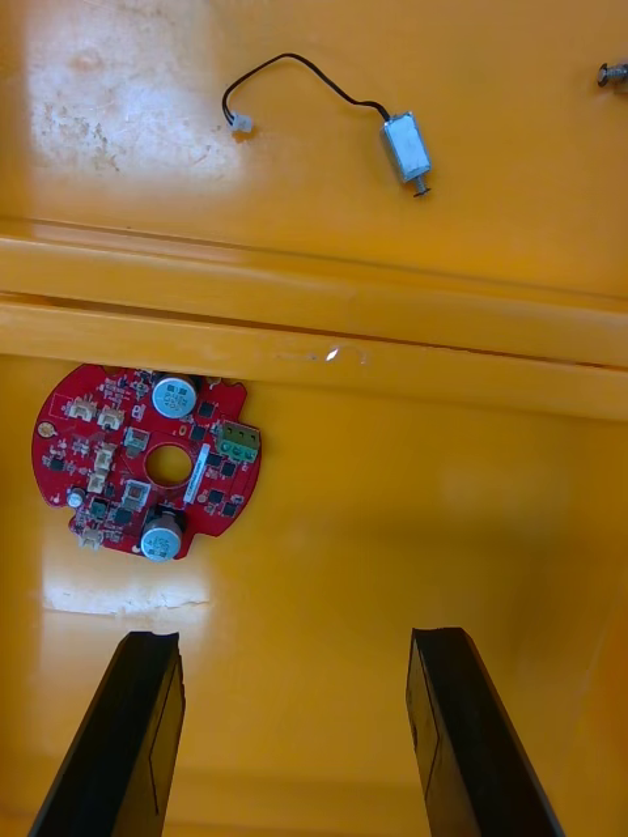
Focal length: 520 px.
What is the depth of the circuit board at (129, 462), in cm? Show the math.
Actual size ≈ 9.2 cm
Opposite edges: (32, 451), (257, 477)
Size in pixels = √((257 - 32)² + (477 - 451)²) = 226 px
Distance = focal length × actual size / size in pixels = 520 × 9.2 / 226 = 21.2 cm
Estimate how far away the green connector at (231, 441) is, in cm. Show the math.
Actual size ≈ 1.7 cm
Opposite edges: (217, 438), (257, 448)
Size in pixels = √((257 - 217)² + (448 - 438)²) = 41 px
Distance = focal length × actual size / size in pixels = 520 × 1.7 / 41 = 21.6 cm
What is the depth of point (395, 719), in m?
0.262
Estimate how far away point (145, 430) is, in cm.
20.8
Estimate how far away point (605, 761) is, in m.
0.247
